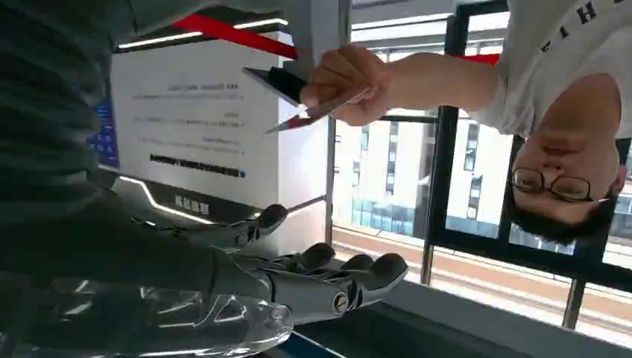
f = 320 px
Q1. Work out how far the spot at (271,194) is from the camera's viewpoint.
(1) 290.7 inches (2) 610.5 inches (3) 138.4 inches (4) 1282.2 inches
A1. (3) 138.4 inches

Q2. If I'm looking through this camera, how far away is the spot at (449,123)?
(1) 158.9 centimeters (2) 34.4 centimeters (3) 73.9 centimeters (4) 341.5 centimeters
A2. (4) 341.5 centimeters

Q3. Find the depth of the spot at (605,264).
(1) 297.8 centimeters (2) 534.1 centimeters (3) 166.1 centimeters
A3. (1) 297.8 centimeters

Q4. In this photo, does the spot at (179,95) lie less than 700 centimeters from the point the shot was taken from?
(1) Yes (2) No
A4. (1) Yes

